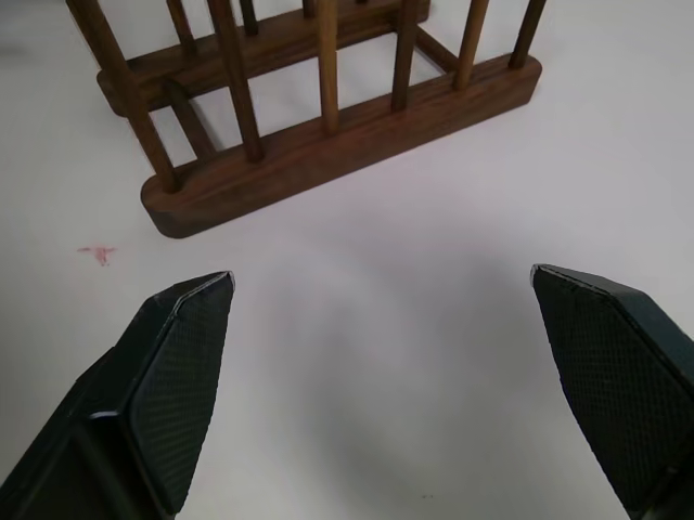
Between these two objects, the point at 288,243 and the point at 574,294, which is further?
the point at 288,243

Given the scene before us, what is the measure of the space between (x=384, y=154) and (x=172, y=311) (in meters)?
0.168

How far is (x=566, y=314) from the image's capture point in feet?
0.285

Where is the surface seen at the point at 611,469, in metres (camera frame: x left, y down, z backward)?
(-0.046, 0.036, -0.072)

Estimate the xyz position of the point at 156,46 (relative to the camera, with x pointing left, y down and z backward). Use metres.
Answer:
(0.127, -0.147, -0.292)

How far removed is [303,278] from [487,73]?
5.90 inches

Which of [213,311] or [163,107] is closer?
[213,311]

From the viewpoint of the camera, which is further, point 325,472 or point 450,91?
point 450,91

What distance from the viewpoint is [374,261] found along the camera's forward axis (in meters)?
0.186

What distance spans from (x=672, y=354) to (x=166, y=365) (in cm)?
7.5

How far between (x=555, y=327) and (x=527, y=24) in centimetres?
18.5

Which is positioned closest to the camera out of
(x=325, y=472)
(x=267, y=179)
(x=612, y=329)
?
(x=612, y=329)

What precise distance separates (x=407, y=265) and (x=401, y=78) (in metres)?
0.088

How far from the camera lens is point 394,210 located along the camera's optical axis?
8.01 inches

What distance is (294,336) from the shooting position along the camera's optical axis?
16.6 centimetres

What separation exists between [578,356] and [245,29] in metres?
0.260

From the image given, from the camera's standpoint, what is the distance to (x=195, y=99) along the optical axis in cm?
25.9

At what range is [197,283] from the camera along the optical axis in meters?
0.088

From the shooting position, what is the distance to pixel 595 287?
79 millimetres

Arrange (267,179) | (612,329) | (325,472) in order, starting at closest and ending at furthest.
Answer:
1. (612,329)
2. (325,472)
3. (267,179)

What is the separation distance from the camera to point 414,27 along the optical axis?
0.178 metres

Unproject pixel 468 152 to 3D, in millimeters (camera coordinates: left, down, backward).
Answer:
(-66, -56, -223)

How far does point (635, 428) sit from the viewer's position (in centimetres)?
6.6
